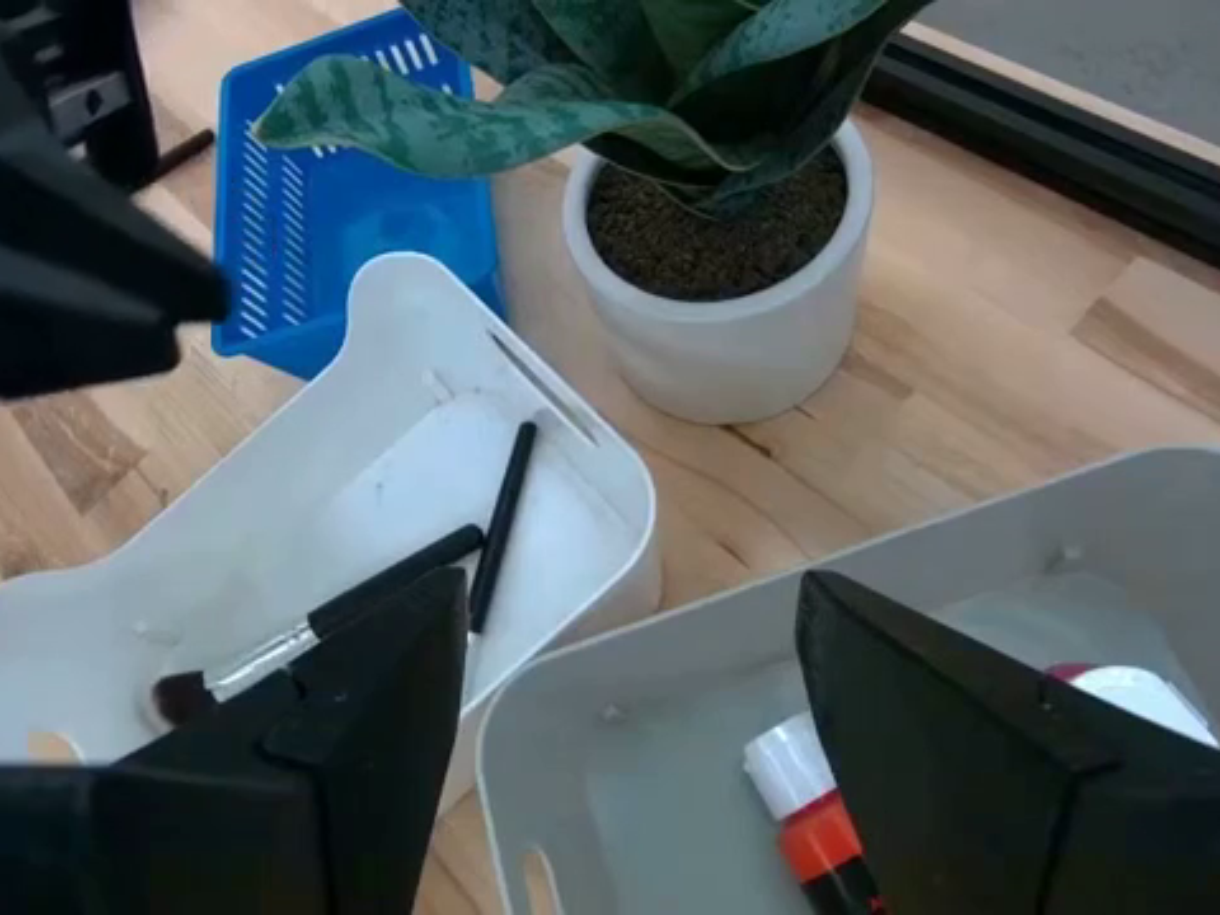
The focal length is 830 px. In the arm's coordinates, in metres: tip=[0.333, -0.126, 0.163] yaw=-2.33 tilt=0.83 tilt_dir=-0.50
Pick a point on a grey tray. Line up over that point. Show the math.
Grey tray: at (1167, 550)
Where the gripper would land: (734, 743)
Gap right in the picture ≈ 0.120 m
Gap up in the picture ≈ 0.042 m
Picture right, in the arm's axes = (cos(yaw), sin(yaw)) = (cos(-2.33), sin(-2.33)) = (-0.688, -0.725)
Picture up, in the arm's axes = (-sin(yaw), cos(yaw)) = (0.725, -0.688)
Move = gap right * picture right + gap up * picture up = 0.120 * (-0.688, -0.725) + 0.042 * (0.725, -0.688) = (-0.052, -0.116) m
Target = tip + move = (0.333, -0.126) + (-0.052, -0.116) = (0.281, -0.242) m
Distance to move = sqrt((-0.052)^2 + (-0.116)^2) = 0.127 m
Lined up before moving (within 0.02 m)? 0.127 >= 0.02, so no
